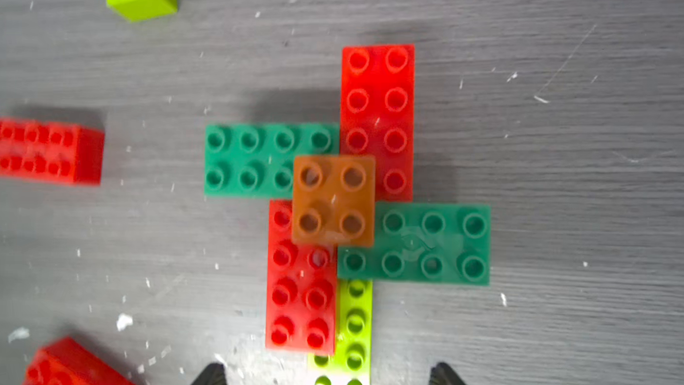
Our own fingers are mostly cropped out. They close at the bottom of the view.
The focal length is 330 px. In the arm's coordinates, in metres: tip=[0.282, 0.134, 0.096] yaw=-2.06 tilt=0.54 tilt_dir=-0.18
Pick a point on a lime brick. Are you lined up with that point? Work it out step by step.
Lime brick: pixel (356, 331)
Spot straight below the gripper: (358, 311)
Gap right in the image ~ -0.002 m
Gap up in the image ~ -0.010 m
Image right, in the arm's axes = (cos(yaw), sin(yaw)) = (cos(-2.06), sin(-2.06)) = (-0.470, -0.883)
Image up, in the arm's axes = (-sin(yaw), cos(yaw)) = (0.883, -0.470)
Move = gap right * image right + gap up * image up = -0.002 * (-0.470, -0.883) + (-0.010) * (0.883, -0.470) = (-0.008, 0.006) m
Goal = tip + move = (0.282, 0.134) + (-0.008, 0.006) = (0.274, 0.140) m
Distance to move = sqrt((-0.008)**2 + 0.006**2) = 0.010 m
Lined up (within 0.02 m)? 0.010 < 0.02, so yes
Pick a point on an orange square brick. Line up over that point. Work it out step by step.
Orange square brick: pixel (332, 200)
Spot straight below the gripper: (358, 311)
Gap right in the image ~ -0.007 m
Gap up in the image ~ 0.049 m
Image right, in the arm's axes = (cos(yaw), sin(yaw)) = (cos(-2.06), sin(-2.06)) = (-0.470, -0.883)
Image up, in the arm's axes = (-sin(yaw), cos(yaw)) = (0.883, -0.470)
Move = gap right * image right + gap up * image up = -0.007 * (-0.470, -0.883) + 0.049 * (0.883, -0.470) = (0.047, -0.017) m
Goal = tip + move = (0.282, 0.134) + (0.047, -0.017) = (0.329, 0.117) m
Distance to move = sqrt(0.047**2 + (-0.017)**2) = 0.050 m
Lined up to begin with (within 0.02 m)? 0.050 >= 0.02, so no
